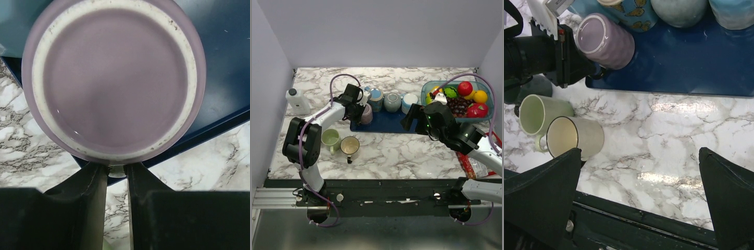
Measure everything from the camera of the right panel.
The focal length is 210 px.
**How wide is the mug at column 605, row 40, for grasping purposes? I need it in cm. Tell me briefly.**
About 7.9 cm.

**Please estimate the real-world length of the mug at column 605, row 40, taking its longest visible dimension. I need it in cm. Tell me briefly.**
I'd say 11.7 cm.

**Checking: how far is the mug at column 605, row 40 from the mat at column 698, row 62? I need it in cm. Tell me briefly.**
Estimated: 17.2 cm.

